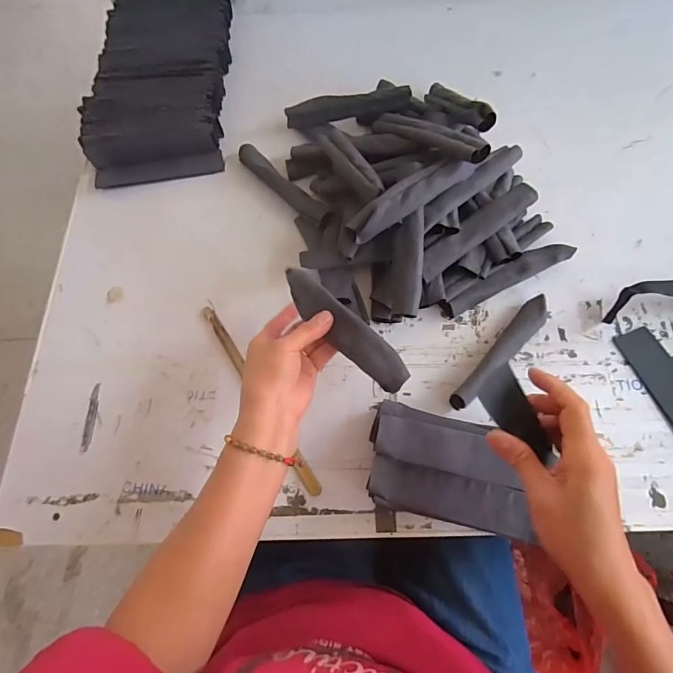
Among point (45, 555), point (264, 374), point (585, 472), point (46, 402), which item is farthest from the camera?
point (45, 555)

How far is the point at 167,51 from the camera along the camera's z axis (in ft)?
2.391

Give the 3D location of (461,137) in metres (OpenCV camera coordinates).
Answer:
(0.149, -0.238, 0.501)

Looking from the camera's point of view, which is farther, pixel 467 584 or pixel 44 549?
pixel 44 549

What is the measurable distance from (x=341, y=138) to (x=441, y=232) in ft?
0.620

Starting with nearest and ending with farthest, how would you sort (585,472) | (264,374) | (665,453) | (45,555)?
(585,472), (264,374), (665,453), (45,555)

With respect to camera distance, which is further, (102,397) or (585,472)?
(102,397)

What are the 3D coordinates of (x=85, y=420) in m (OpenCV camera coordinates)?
(-0.300, 0.100, 0.519)

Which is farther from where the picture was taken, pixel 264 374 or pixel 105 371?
pixel 105 371

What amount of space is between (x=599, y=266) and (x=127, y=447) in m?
0.633

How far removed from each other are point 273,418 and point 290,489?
14.1 centimetres

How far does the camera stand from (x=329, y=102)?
0.612m

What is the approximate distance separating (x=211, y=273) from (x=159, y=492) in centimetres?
27.9

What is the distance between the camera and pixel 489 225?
0.528 meters

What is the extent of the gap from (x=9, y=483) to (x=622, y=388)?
71.6cm

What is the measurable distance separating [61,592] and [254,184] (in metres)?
1.220

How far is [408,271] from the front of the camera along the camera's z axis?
0.501 metres

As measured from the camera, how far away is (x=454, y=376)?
1.683 feet

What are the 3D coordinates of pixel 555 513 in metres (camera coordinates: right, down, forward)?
(0.155, 0.125, 0.300)

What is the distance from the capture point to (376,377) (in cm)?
40.2

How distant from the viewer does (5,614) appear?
115.6 cm

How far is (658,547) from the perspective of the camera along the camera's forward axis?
113.7 centimetres

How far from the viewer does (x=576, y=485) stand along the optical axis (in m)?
0.297
